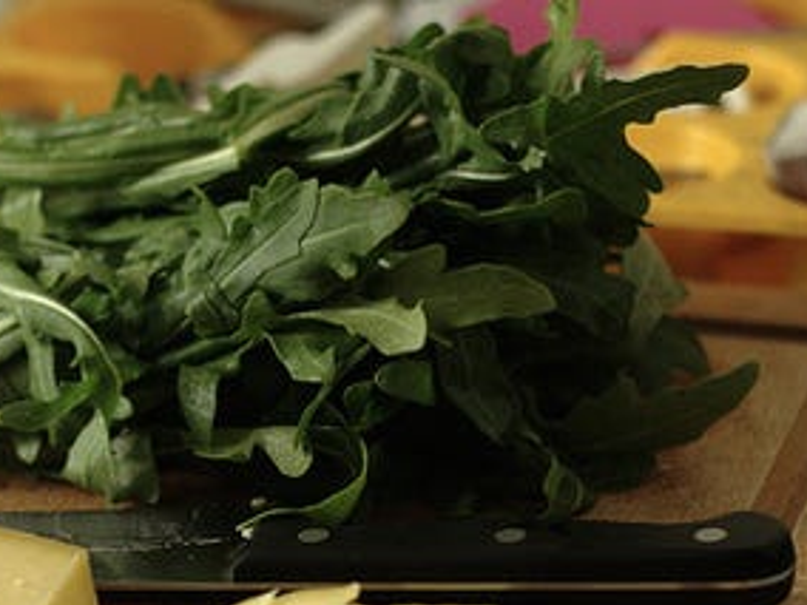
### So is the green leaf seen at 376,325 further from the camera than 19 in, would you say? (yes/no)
yes

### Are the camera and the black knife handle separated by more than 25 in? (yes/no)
yes

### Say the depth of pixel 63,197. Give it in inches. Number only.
36.7

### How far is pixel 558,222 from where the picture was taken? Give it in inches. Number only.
34.7

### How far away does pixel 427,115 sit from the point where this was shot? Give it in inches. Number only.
35.4

